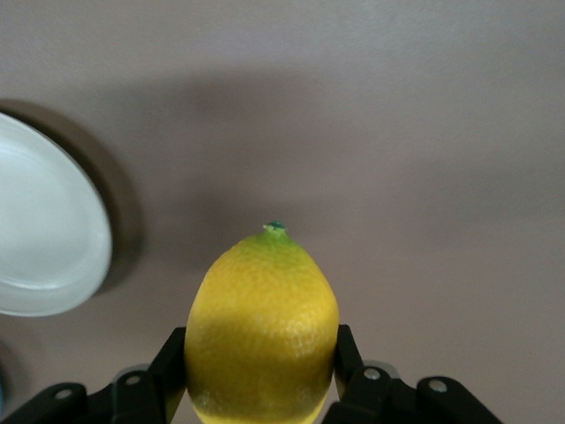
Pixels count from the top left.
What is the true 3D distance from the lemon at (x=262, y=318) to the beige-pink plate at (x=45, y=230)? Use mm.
roughly 274 millimetres

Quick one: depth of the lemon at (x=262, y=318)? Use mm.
Close to 124 millimetres.

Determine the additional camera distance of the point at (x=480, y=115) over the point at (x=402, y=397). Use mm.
That's about 159 millimetres.

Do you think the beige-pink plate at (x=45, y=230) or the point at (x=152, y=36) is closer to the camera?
That would be the point at (x=152, y=36).

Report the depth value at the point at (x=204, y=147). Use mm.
The depth is 278 millimetres.

